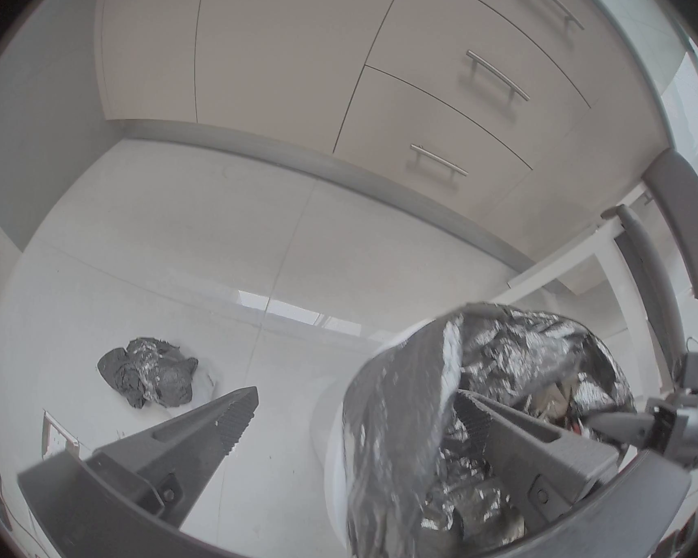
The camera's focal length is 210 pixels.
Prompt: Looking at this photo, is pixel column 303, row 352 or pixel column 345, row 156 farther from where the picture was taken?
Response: pixel column 345, row 156

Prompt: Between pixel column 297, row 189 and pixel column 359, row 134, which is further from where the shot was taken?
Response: pixel column 297, row 189

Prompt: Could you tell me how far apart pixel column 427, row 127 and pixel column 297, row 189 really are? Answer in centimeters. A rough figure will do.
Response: 35

